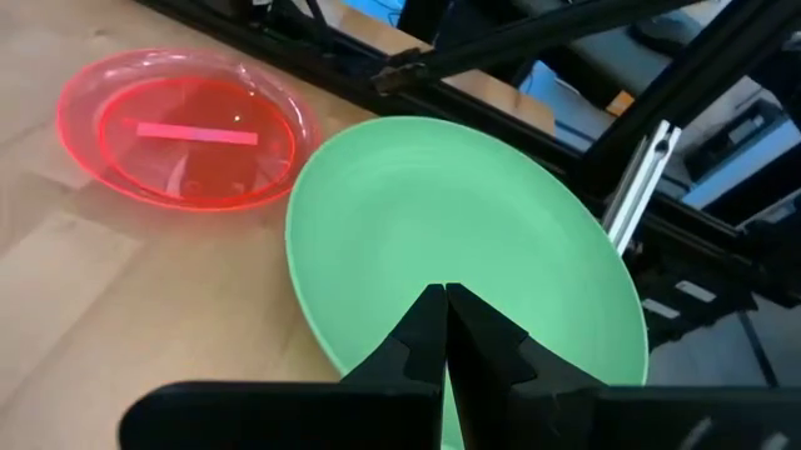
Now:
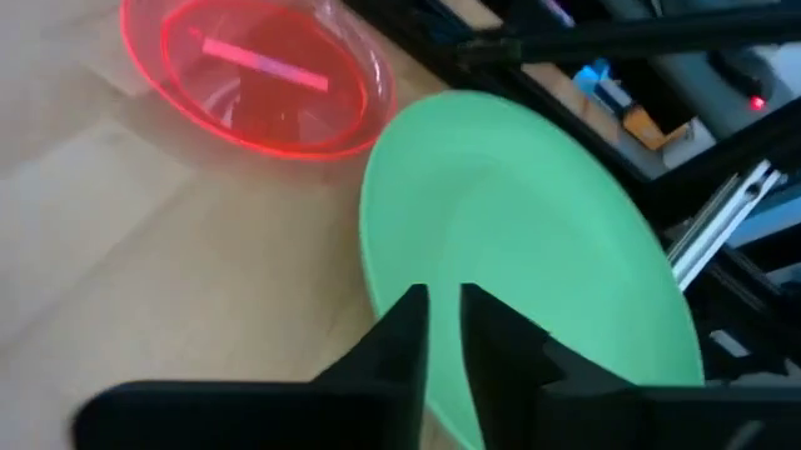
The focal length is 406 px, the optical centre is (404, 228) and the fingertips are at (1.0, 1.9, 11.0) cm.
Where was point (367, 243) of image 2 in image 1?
[294, 272]
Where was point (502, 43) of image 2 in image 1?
[408, 67]
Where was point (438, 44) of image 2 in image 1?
[356, 79]
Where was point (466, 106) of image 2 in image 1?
[382, 131]
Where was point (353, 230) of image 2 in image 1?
[285, 263]
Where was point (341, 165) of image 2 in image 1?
[275, 207]
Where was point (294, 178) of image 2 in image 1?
[235, 227]
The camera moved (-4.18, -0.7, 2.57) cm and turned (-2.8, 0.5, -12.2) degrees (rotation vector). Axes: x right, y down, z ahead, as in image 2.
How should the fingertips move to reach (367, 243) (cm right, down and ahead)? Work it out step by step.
Same point in image 1: (294, 272)
Lens distortion: small
With the camera's turn undone = (294, 272) rotated by (2.8, -0.5, 12.2) degrees = (286, 228)
Shift in x = 286 - 367 = -81 px
Pixels from centre = 286 - 404 = -118 px
Depth = (focal length * move right - pixels from centre * move ahead) / shift = (406 * (-4.18) - (-118) * 2.57) / (-81) = (-1697.08 - (-303.26)) / (-81) = -1393.82 / (-81) = 17.2 cm
Right of the camera = (x - centre x) * depth / focal length = (367 - 404) * 17.2 / 406 = -1.6 cm
Down from the camera = (y - centre y) * depth / focal length = (243 - 228) * 17.2 / 406 = 0.6 cm
Offset = (right, down, depth) - fingertips = (-1.6, 0.6, 17.2) - (1.0, 1.9, 11.0) = (-2.6, -1.3, 6.2) cm
Would the fingertips close on that exact spot? no
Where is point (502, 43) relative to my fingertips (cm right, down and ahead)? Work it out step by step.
Same point in image 1: (408, 67)
Lens distortion: small
With the camera's turn undone = (408, 67) rotated by (2.8, -0.5, 12.2) degrees = (441, 48)
Shift in x = 441 - 502 = -61 px
Pixels from centre = 441 - 404 = 37 px
Depth = (focal length * move right - pixels from centre * move ahead) / shift = (406 * (-4.18) - 37 * 2.57) / (-61) = (-1697.08 - 95.09) / (-61) = -1792.17 / (-61) = 29.4 cm
Right of the camera ~ 7.2 cm
Down from the camera ~ -13.6 cm
Offset = (right, down, depth) - fingertips = (7.2, -13.6, 29.4) - (1.0, 1.9, 11.0) = (6.2, -15.5, 18.4) cm
Would the fingertips close on that exact spot? no
